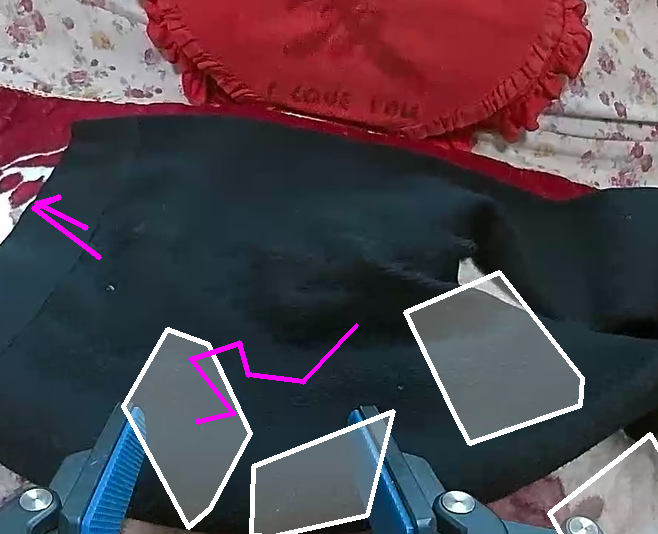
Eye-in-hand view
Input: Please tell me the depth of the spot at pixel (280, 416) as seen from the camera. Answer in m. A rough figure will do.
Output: 0.16 meters
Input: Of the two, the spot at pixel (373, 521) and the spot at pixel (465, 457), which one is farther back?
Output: the spot at pixel (465, 457)
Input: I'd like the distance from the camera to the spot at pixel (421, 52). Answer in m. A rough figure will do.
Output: 0.35 meters
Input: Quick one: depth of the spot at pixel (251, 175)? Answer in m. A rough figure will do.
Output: 0.26 meters
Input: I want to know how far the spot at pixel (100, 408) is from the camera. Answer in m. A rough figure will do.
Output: 0.15 meters
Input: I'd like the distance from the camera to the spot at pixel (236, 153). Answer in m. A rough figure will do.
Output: 0.27 meters
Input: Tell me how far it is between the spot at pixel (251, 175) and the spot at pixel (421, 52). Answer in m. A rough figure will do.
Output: 0.20 meters
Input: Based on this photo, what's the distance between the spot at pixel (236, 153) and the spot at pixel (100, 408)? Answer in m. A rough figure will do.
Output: 0.18 meters
